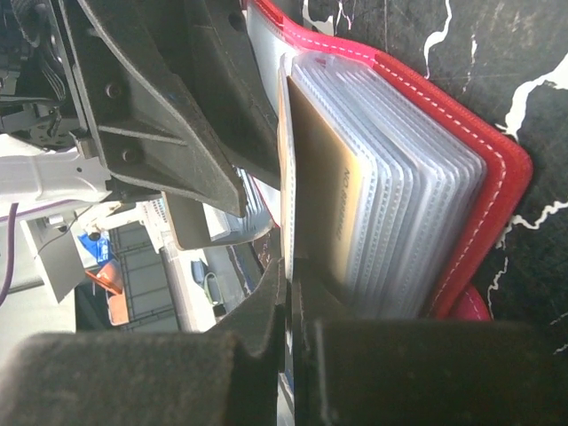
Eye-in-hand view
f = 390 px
When you look at this picture and think about how far things are from the camera, which would you say is nearer, the surface at column 89, row 27 or the surface at column 331, row 217?
[1] the surface at column 89, row 27
[2] the surface at column 331, row 217
2
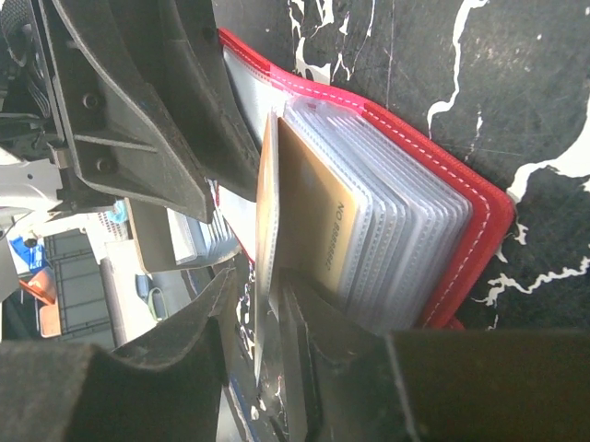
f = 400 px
When you look at this picture and think about how far things are from the camera, which would you say is nearer, the surface at column 336, row 326 or the surface at column 53, row 63?
[1] the surface at column 53, row 63
[2] the surface at column 336, row 326
2
